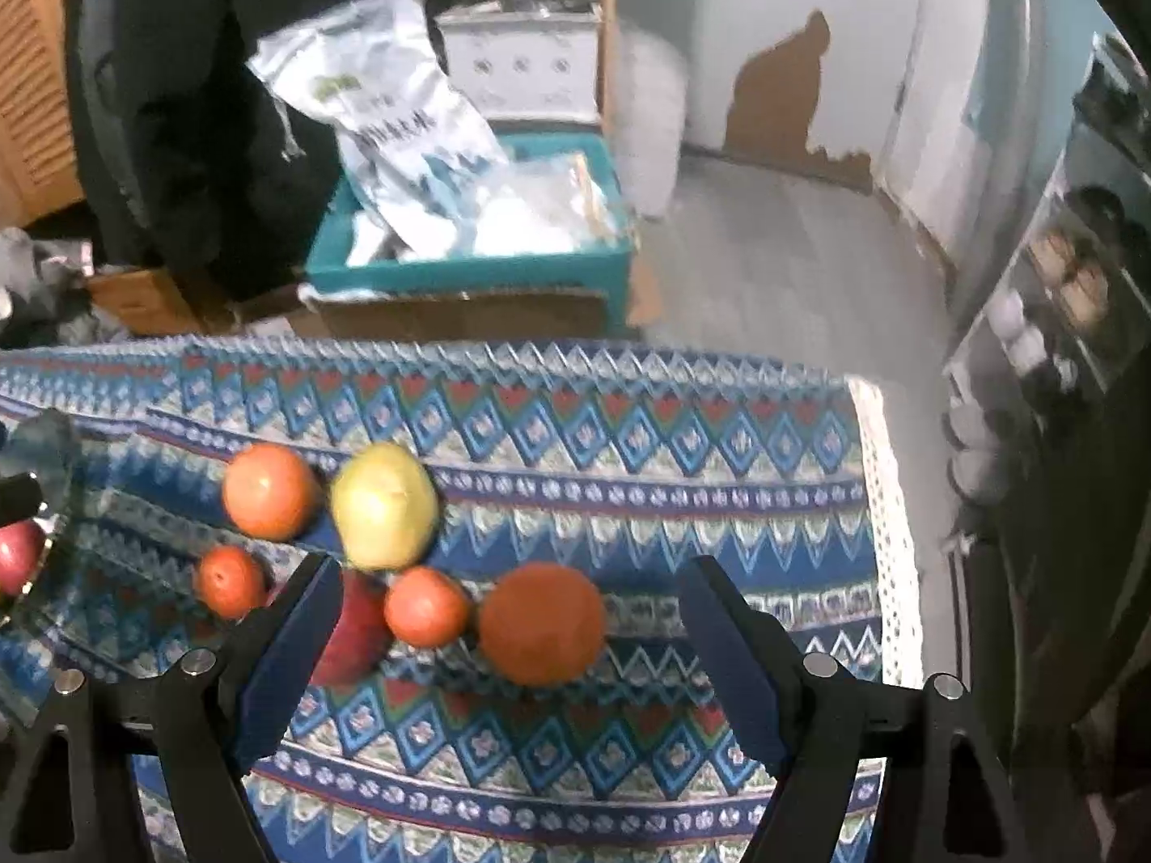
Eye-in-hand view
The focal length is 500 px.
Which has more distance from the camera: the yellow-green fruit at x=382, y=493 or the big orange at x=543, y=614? yellow-green fruit
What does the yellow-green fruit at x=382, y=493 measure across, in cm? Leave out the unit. 6
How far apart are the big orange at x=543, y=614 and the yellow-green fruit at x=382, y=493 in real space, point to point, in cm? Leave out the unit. 11
